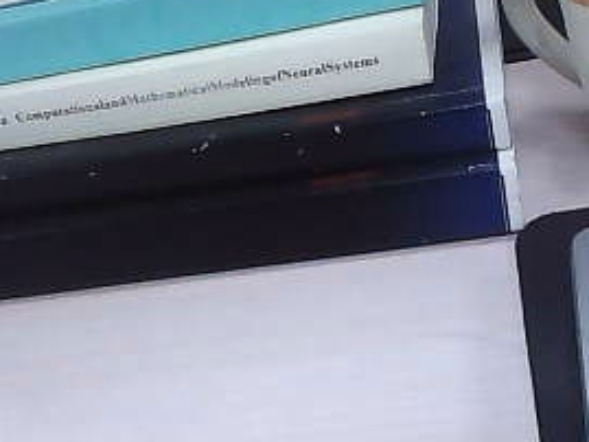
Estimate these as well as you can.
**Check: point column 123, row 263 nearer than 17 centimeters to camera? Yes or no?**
No.

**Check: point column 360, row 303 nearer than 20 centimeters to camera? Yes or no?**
No.

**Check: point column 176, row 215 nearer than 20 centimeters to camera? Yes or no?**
No.

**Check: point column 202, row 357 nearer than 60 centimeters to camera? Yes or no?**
Yes.

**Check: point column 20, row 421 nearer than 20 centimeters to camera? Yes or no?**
No.

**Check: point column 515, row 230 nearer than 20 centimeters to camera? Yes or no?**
No.

